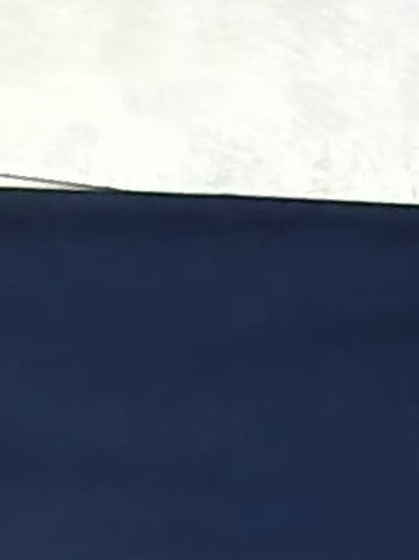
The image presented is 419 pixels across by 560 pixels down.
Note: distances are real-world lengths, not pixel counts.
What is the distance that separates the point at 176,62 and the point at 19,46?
8.4 cm

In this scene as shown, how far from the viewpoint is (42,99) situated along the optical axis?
48.6 centimetres

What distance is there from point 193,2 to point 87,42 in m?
0.061

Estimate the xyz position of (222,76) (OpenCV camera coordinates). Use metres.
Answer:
(0.006, -0.106, 0.493)

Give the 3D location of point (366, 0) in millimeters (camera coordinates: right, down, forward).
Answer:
(84, -151, 512)

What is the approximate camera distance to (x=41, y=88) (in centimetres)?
48.9

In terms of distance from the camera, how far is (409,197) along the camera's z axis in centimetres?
47.9

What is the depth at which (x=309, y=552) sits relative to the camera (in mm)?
411

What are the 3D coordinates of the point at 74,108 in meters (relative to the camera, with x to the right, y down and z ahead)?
(-0.069, -0.088, 0.486)

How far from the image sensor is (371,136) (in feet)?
1.599

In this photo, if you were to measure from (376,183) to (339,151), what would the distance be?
0.025 meters

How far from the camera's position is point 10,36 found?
499mm

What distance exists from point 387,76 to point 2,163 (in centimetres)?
20.3

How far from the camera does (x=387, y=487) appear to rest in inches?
16.35

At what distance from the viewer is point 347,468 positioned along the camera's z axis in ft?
1.386

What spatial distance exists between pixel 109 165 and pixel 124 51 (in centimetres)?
6.6

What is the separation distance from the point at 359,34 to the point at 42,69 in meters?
0.168

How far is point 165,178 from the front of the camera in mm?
475
